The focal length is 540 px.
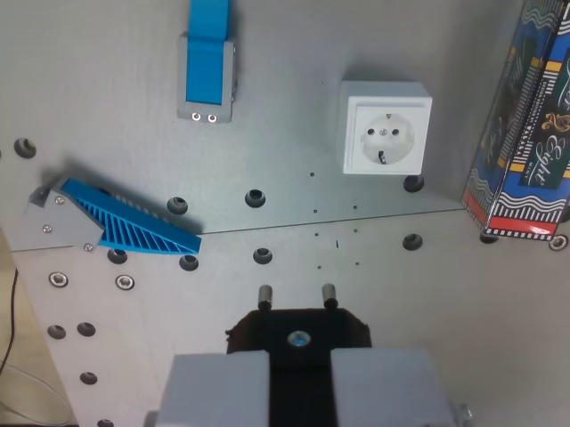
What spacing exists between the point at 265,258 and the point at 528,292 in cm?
26.3

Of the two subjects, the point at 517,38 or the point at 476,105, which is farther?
the point at 476,105

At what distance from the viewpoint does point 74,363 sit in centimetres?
56.3

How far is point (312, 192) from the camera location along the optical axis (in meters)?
0.478

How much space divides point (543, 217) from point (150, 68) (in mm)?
330

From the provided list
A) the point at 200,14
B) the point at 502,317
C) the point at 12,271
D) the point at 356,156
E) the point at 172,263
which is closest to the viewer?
the point at 200,14

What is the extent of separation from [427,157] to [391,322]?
0.181 metres

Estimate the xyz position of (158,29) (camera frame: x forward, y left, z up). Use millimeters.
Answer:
(413, 98, 145)

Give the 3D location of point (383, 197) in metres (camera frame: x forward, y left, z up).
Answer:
(0.482, -0.087, 0.019)

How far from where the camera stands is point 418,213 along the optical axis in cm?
49.0

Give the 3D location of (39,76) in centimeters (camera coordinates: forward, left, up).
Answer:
(42.9, 19.6, 11.3)

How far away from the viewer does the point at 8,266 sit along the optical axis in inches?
65.00

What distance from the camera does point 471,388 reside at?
59.4 cm

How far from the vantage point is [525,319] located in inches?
21.70

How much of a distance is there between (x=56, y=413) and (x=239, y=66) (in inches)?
74.80

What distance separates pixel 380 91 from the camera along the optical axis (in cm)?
40.8

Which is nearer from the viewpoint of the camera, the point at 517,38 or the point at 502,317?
the point at 517,38

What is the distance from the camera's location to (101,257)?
50.5cm

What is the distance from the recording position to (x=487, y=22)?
0.413 meters

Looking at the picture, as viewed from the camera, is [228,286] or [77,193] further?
[228,286]

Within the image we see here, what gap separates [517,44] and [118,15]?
0.996ft

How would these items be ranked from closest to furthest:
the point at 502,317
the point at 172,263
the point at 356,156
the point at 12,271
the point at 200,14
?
the point at 200,14, the point at 356,156, the point at 172,263, the point at 502,317, the point at 12,271

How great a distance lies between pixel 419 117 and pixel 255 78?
0.134 metres
